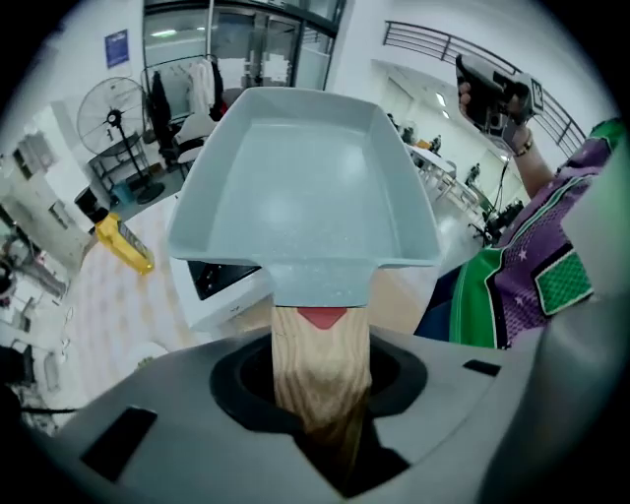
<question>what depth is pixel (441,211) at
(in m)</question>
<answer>2.57</answer>
